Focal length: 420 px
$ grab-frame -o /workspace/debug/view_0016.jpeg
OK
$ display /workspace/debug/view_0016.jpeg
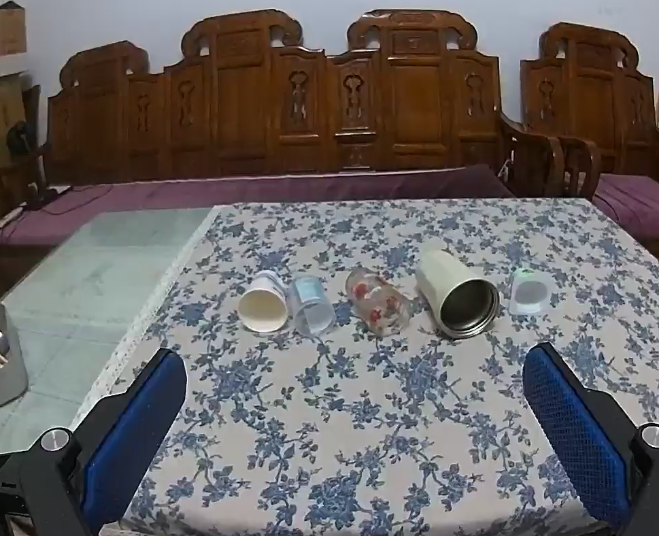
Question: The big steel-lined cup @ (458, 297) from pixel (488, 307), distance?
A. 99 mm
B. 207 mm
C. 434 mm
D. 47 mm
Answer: D. 47 mm

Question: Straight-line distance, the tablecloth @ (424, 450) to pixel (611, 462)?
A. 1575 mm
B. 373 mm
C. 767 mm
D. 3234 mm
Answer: B. 373 mm

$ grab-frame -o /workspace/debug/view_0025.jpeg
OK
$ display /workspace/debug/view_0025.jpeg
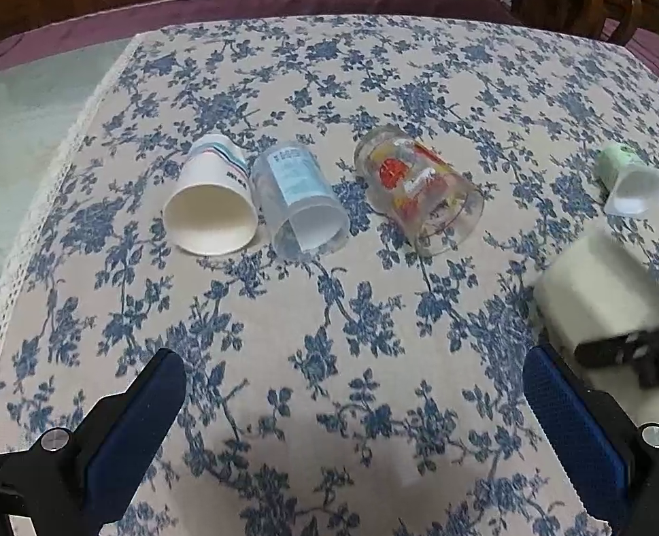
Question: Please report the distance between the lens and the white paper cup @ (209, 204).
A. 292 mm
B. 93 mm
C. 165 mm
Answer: A. 292 mm

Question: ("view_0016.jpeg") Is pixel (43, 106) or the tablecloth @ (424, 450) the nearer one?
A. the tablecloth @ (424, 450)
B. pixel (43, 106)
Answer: A. the tablecloth @ (424, 450)

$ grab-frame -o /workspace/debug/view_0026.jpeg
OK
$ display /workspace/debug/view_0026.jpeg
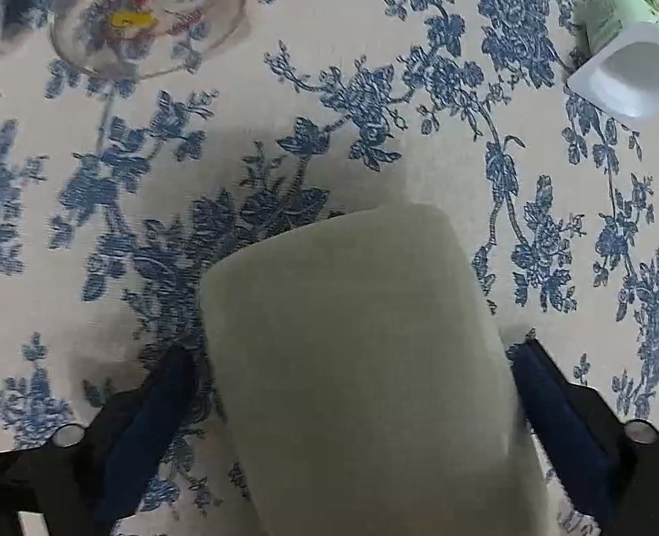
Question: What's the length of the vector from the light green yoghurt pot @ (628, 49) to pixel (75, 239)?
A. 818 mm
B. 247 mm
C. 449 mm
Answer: B. 247 mm

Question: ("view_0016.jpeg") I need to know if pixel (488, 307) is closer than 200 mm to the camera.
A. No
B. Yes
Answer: A. No

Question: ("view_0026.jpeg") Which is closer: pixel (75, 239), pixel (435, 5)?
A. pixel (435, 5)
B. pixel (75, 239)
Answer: B. pixel (75, 239)

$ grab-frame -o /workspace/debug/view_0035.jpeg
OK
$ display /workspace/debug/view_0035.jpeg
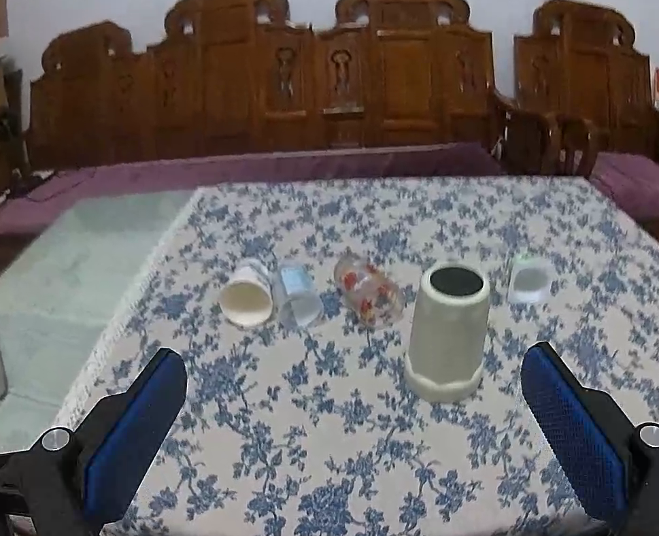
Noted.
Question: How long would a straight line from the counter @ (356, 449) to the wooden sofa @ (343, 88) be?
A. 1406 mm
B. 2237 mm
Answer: A. 1406 mm

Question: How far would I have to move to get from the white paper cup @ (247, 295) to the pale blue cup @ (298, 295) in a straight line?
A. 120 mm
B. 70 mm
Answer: B. 70 mm

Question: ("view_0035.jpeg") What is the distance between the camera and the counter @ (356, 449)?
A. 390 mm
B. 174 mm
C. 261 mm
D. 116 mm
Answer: A. 390 mm

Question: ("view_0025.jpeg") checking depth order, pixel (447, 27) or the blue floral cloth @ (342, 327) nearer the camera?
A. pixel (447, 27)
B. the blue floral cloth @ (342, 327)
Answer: B. the blue floral cloth @ (342, 327)

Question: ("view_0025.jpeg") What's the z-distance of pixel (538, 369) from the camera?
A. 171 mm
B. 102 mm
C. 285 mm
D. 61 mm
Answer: B. 102 mm

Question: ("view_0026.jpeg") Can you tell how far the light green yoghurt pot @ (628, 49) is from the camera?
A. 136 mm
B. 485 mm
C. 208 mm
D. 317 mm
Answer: A. 136 mm

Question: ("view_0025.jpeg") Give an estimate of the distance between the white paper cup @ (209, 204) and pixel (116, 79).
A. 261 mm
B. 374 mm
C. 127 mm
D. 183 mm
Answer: B. 374 mm

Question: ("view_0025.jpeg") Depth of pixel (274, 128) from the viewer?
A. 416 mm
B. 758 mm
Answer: A. 416 mm

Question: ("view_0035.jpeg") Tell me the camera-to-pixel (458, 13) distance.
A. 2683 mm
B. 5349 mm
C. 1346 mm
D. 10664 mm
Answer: C. 1346 mm

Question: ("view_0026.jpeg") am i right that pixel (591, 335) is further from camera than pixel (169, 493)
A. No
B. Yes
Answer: B. Yes

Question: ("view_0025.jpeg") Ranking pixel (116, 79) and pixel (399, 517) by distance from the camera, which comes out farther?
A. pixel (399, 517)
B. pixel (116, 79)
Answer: B. pixel (116, 79)

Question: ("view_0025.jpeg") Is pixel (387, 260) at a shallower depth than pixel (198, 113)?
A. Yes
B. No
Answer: A. Yes

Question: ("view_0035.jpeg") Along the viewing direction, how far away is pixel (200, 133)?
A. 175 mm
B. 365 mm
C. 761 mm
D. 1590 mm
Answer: D. 1590 mm

